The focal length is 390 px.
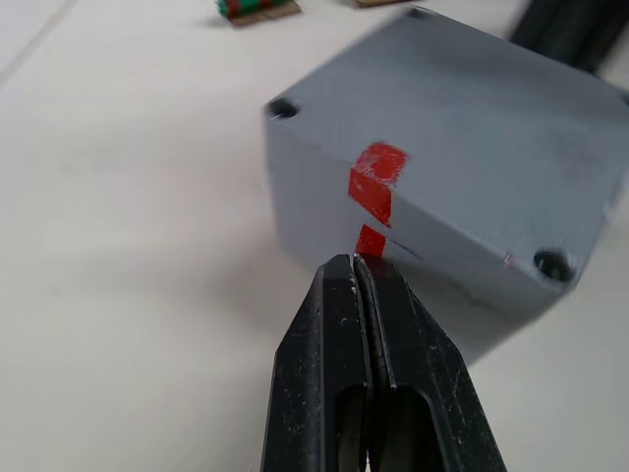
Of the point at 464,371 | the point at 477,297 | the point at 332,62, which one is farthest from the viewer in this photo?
the point at 332,62

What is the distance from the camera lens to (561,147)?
8.6 centimetres

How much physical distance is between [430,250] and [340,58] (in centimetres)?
5.8

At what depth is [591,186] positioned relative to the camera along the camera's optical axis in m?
0.079

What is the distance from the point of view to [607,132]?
3.48 inches

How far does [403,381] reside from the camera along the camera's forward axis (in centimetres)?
5.6

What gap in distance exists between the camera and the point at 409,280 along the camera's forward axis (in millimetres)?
88

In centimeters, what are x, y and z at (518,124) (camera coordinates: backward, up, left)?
(-9.0, 2.6, -4.7)

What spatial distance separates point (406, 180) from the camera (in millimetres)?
78

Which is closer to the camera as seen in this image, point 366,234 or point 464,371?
point 464,371

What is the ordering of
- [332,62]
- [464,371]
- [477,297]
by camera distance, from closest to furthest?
[464,371]
[477,297]
[332,62]

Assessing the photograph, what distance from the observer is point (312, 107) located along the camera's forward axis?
9.1 centimetres

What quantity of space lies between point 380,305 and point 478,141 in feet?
0.147

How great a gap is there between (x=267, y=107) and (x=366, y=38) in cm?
4.1

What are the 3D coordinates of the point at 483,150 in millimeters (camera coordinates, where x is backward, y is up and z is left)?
(-84, 18, -37)

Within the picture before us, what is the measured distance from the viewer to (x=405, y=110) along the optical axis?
0.090 m

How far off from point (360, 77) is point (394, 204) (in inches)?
1.55

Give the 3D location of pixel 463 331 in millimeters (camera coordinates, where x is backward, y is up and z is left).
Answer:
(-88, -22, -34)

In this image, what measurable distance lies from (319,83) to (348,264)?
1.82 inches

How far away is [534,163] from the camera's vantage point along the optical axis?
0.271 ft

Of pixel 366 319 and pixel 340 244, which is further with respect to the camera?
pixel 340 244

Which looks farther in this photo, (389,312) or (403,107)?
(403,107)
